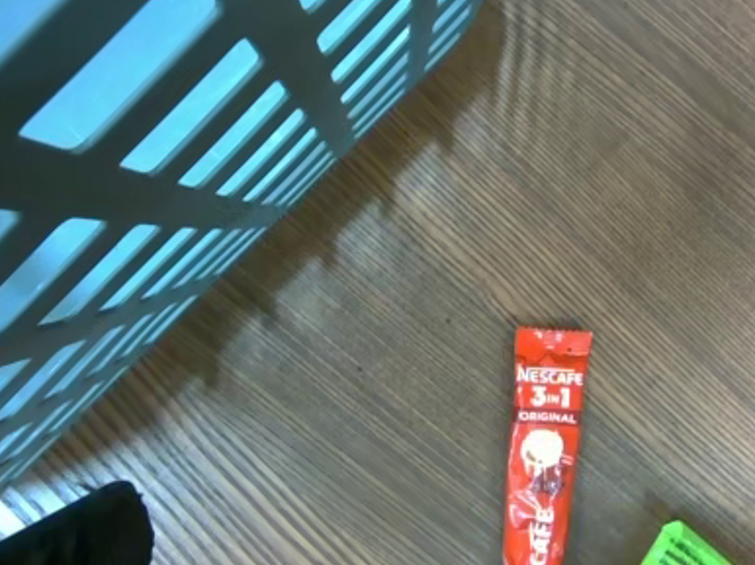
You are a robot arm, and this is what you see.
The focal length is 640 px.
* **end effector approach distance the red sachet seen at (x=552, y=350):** 0.174 meters
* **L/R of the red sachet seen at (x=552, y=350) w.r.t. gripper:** right
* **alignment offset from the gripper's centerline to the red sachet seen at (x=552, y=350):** 0.037 meters right, then 0.077 meters down
